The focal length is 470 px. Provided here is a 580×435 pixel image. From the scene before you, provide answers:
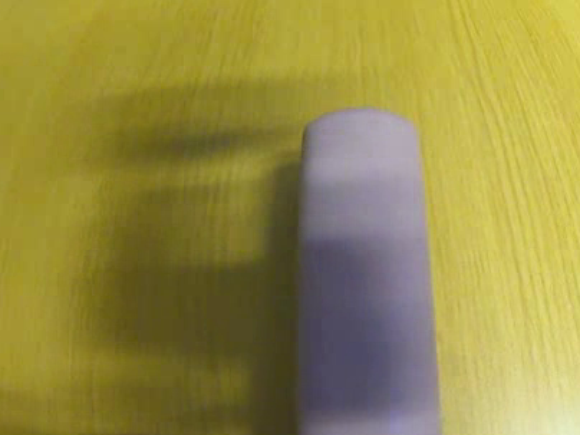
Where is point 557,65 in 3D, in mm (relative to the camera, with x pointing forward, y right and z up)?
(195, 133, 93)

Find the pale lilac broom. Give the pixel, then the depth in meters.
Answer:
(369, 326), 0.112 meters

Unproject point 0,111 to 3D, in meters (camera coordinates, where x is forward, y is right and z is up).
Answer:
(0.243, -0.186, 0.078)

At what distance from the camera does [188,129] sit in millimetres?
206

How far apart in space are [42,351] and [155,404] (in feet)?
0.197

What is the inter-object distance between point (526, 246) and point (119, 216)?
169mm

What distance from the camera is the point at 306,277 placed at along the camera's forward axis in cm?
12.3

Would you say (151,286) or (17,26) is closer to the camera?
(151,286)

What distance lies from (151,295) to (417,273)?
105 mm

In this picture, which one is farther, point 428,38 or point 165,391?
point 428,38

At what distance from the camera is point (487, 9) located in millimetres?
219

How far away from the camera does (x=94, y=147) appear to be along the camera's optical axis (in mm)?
212

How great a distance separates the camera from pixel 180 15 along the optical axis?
0.822ft

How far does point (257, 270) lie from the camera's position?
0.171 m

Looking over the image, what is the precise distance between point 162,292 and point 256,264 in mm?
39

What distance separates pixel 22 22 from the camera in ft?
0.964

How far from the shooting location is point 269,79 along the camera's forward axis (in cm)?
21.3

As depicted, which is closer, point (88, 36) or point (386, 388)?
point (386, 388)
